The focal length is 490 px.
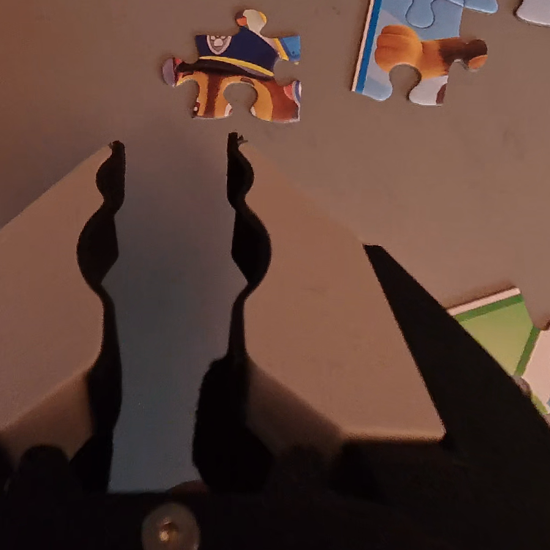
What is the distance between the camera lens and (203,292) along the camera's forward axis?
174mm

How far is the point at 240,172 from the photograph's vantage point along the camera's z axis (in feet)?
0.401

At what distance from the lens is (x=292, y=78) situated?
0.178 metres

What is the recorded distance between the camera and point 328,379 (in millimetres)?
76

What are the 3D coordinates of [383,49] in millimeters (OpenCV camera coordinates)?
(39, -84, 182)

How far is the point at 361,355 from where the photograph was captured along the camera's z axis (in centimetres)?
8.0

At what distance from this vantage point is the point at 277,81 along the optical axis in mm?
177

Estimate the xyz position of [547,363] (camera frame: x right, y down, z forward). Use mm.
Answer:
(87, 26, 192)

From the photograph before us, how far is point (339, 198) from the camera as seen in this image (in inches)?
7.13

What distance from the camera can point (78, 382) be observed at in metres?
0.067

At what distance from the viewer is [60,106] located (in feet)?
0.537

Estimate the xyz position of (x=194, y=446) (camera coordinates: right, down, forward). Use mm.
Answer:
(-29, 56, 174)
